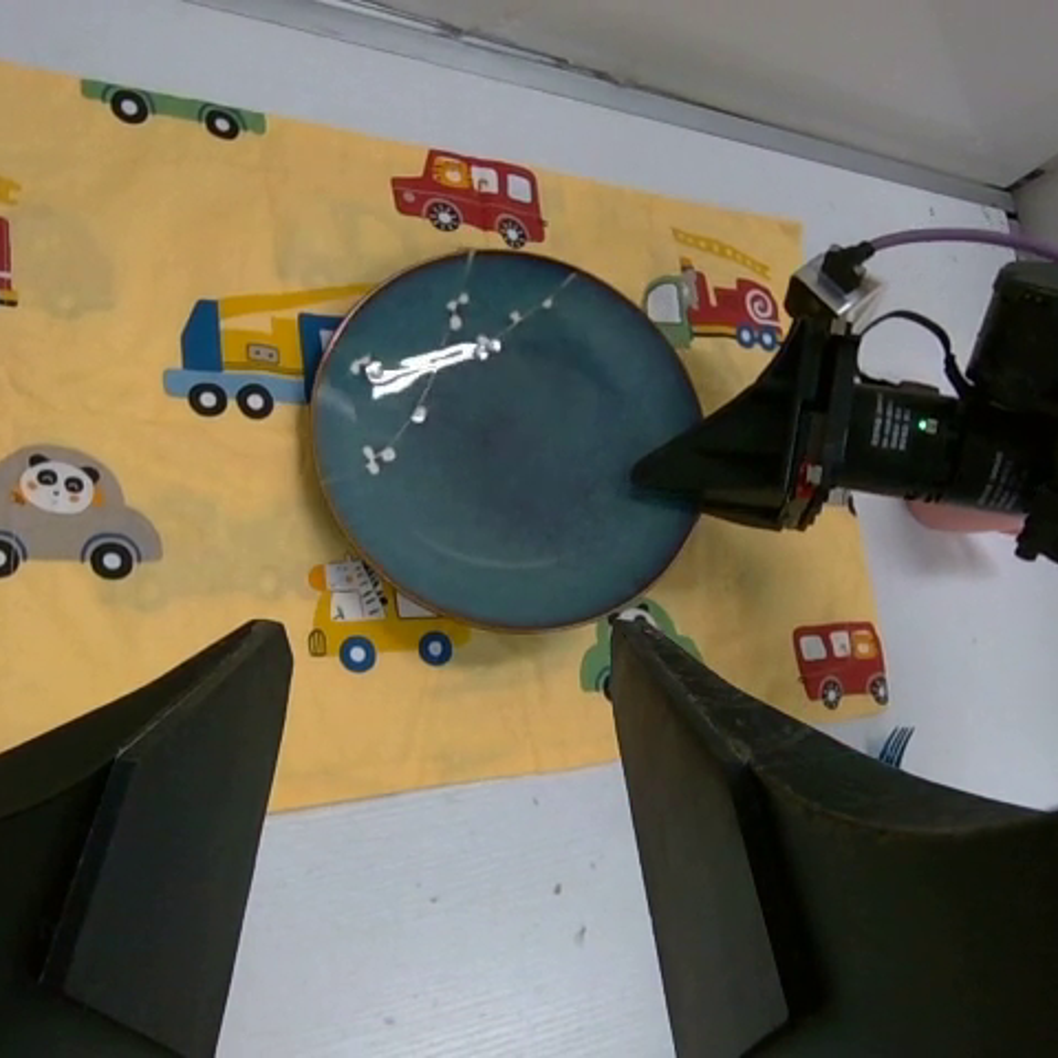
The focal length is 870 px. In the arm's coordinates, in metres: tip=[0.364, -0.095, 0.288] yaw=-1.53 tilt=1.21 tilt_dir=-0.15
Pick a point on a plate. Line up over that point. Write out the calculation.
Plate: at (494, 391)
Spot straight below the gripper: (197, 729)
Gap right in the picture ≈ 0.146 m
Gap up in the picture ≈ 0.190 m
Picture right, in the arm's axes = (cos(yaw), sin(yaw)) = (cos(-1.53), sin(-1.53)) = (0.041, -0.999)
Picture up, in the arm's axes = (-sin(yaw), cos(yaw)) = (0.999, 0.041)
Move = gap right * picture right + gap up * picture up = 0.146 * (0.041, -0.999) + 0.190 * (0.999, 0.041) = (0.196, -0.138) m
Target = tip + move = (0.364, -0.095) + (0.196, -0.138) = (0.560, -0.233) m
Distance to move = sqrt(0.196^2 + (-0.138)^2) = 0.240 m
Lined up to begin with (within 0.02 m)? 0.240 >= 0.02, so no
